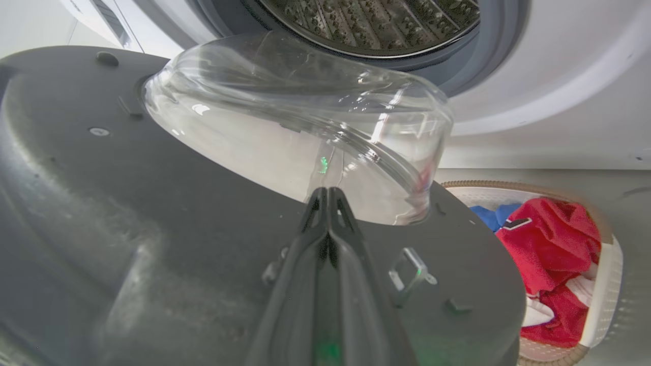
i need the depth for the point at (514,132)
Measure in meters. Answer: 0.323m
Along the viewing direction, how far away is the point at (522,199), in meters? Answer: 0.385m
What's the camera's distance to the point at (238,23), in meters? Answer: 0.330m
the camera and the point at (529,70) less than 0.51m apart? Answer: yes
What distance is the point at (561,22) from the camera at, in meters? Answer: 0.174m
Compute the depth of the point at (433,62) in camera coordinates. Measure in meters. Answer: 0.346m
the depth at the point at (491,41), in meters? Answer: 0.216m
